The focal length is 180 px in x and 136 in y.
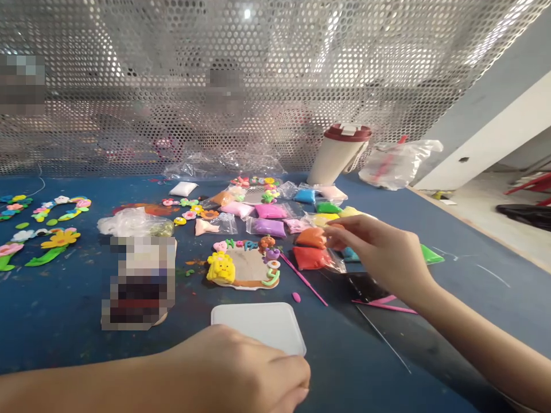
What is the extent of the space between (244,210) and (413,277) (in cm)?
27.2

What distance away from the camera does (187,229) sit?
33.6cm

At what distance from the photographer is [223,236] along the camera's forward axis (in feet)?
1.102

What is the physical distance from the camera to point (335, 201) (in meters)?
0.488

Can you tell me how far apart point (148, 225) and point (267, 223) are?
0.745ft

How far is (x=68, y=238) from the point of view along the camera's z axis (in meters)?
0.245

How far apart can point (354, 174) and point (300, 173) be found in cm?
18.2

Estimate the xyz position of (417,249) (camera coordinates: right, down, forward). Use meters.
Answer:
(0.142, 0.060, 0.238)

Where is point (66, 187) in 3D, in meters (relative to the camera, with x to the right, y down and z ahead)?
(-0.563, -0.072, 0.368)

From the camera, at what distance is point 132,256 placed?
0.236 m

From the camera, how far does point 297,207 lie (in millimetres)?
459

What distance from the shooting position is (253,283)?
0.887 feet

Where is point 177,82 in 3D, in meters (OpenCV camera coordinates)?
(-0.393, -0.682, 0.671)

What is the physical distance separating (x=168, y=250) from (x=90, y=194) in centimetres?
33.4

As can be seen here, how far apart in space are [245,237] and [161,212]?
0.208 meters

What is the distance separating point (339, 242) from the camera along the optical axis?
11.01 inches

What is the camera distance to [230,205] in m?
0.388

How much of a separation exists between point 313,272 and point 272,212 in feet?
0.544
